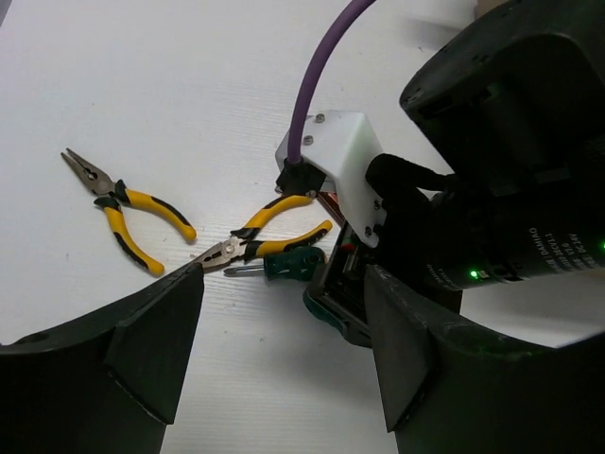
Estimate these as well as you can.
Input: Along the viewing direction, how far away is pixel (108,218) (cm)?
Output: 35.4 cm
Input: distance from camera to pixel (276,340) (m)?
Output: 0.351 m
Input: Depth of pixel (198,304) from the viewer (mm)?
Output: 145 mm
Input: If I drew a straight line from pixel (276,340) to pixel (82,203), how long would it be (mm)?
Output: 233 mm
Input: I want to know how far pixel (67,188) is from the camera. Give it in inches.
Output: 14.4 in
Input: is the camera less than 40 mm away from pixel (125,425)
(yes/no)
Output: No
